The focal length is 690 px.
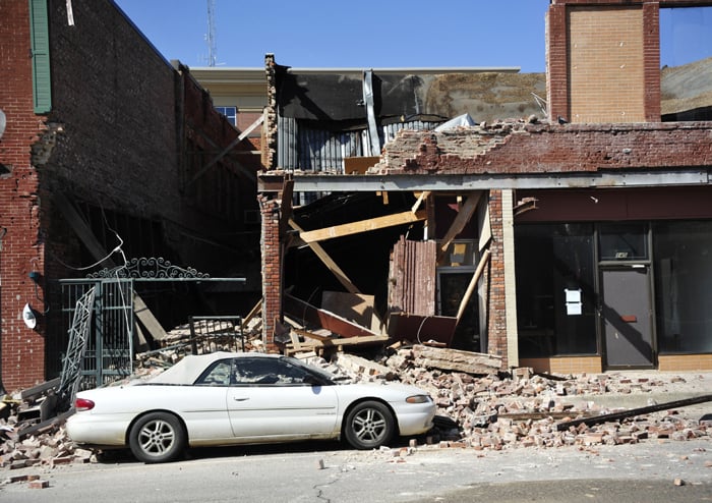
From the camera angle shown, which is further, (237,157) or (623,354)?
(237,157)

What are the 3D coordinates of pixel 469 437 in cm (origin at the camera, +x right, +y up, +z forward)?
(152, -249, 930)

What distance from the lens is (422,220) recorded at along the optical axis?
15.1 metres

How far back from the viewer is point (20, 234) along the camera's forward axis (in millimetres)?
12398

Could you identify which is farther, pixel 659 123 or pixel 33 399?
pixel 659 123

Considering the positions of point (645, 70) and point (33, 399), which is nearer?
point (33, 399)

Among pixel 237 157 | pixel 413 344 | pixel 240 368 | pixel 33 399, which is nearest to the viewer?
pixel 240 368

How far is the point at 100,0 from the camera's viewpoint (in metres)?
15.2

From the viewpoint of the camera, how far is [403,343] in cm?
1352

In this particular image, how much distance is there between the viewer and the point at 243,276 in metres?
21.8

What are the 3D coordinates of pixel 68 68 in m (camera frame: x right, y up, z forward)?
(-5.60, 3.56, 13.52)

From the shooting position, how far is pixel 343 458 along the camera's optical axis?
8.27 m

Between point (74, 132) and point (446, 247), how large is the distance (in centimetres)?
779

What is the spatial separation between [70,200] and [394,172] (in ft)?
20.8

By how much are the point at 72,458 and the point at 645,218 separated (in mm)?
11690

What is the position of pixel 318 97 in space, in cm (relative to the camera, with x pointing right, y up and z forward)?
(-98, 406, 1827)

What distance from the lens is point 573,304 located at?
14.4m

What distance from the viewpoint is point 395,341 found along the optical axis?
1366 cm

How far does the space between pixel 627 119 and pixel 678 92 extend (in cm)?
253

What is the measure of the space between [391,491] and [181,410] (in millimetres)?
2956

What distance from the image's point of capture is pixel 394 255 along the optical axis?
13891 millimetres

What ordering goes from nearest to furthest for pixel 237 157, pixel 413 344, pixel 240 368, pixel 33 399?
pixel 240 368
pixel 33 399
pixel 413 344
pixel 237 157

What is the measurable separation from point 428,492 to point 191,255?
16.2 metres
